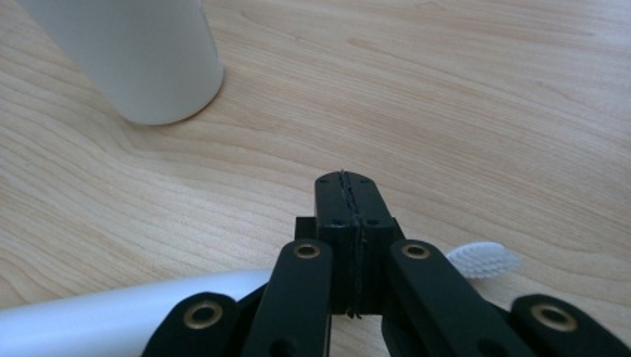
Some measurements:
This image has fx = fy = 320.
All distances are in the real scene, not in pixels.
The direct distance between point (466, 128) and point (115, 95) works out to 0.19 m.
The direct distance between point (66, 240) and point (526, 36) works out to 0.29 m.
The direct distance between point (173, 165) and point (588, 146) works out to 0.21 m.
